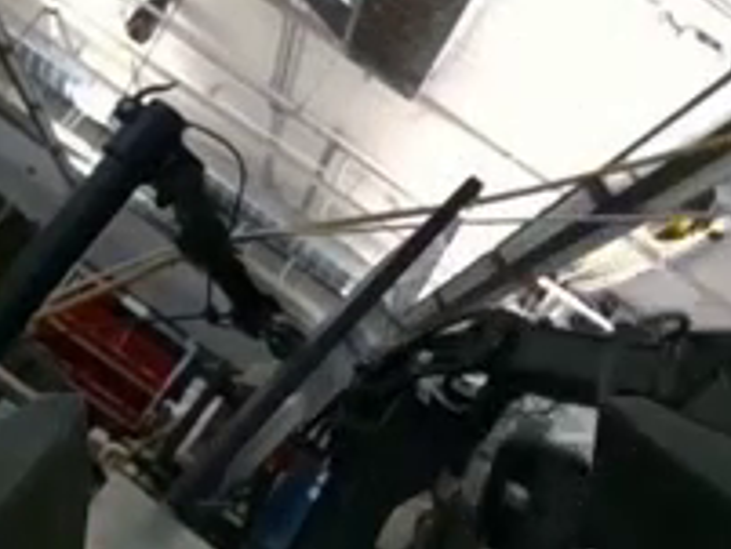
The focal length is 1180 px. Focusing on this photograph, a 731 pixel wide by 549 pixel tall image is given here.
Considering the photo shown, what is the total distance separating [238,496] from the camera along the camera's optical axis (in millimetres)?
1226

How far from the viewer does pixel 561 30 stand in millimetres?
3411

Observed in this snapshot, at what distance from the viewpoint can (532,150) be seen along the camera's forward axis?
4161 mm

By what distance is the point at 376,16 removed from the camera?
3.475 m

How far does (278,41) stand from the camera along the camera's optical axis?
14.893ft

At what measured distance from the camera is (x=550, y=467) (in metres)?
0.548

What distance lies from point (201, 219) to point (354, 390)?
44.1 centimetres

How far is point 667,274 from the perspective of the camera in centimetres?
436.4

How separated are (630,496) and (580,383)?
25.54 inches

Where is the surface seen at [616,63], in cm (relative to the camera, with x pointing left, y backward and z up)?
(-69.3, -338.3, 59.5)

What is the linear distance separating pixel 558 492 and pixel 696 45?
2.756 metres

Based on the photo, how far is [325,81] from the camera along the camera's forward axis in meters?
4.580

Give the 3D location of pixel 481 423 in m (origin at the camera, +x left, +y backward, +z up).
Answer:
(-0.076, -0.811, -0.100)

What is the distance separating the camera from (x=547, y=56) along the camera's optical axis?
3.580 m

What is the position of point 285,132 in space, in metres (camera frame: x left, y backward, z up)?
(0.337, -4.774, 0.579)
